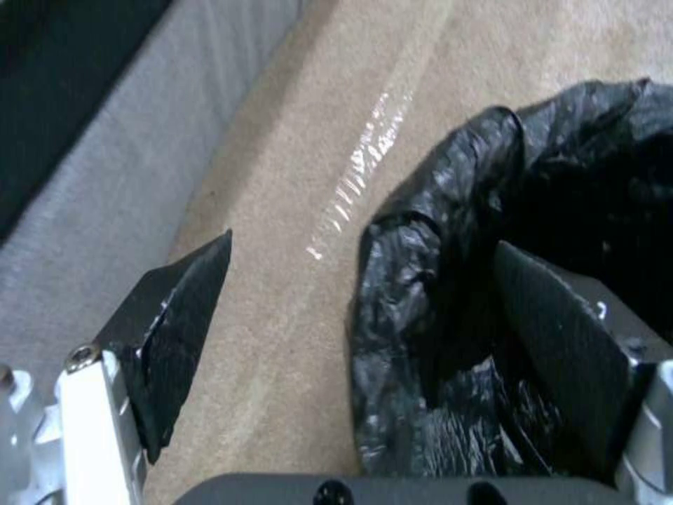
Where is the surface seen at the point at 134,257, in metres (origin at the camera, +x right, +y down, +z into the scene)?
(-0.207, 0.005, 0.350)

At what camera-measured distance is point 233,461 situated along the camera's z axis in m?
0.37

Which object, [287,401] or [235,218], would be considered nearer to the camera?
[287,401]

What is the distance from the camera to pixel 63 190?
9.69 inches

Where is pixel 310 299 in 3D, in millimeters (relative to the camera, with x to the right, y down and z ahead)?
(-32, 44, 421)

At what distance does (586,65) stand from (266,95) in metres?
0.49

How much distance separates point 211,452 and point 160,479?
2.28 inches

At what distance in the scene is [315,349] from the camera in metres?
0.40

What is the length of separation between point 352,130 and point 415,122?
0.09 meters

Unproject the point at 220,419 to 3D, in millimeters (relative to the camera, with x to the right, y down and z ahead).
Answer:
(-129, 141, 382)

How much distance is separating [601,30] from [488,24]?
17.9 cm

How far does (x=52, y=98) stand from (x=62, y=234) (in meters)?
0.08

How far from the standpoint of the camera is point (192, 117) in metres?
0.37

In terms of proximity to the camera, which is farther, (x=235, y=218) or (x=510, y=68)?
(x=510, y=68)

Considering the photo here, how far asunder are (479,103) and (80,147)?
19.13 inches

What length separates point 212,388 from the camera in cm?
39.1

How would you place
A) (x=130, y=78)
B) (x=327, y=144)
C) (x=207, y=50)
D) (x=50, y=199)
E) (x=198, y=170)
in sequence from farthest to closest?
1. (x=327, y=144)
2. (x=198, y=170)
3. (x=207, y=50)
4. (x=130, y=78)
5. (x=50, y=199)

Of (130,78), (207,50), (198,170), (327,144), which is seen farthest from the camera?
(327,144)

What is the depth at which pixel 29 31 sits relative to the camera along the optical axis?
19.1 centimetres

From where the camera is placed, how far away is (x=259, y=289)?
0.42 m

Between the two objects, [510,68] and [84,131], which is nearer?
[84,131]

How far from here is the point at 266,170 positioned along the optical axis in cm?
46.6

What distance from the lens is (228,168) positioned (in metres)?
0.46
